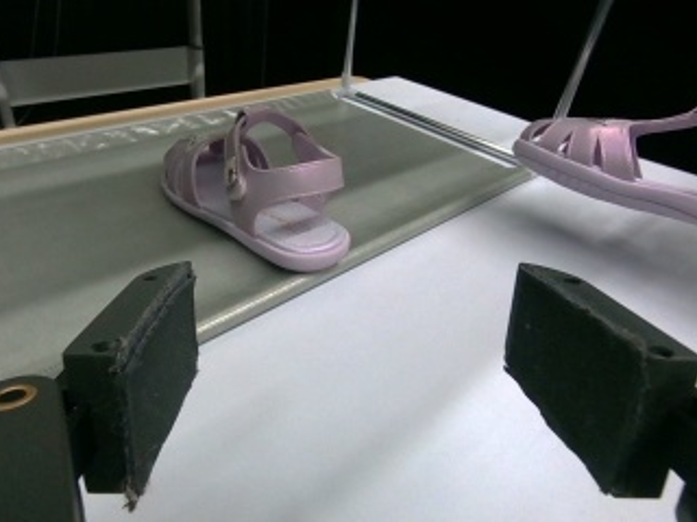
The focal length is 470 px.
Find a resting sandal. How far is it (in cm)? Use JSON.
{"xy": [262, 201], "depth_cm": 25.9}
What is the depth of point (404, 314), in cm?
26.8
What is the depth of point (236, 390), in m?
0.216
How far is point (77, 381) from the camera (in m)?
0.067
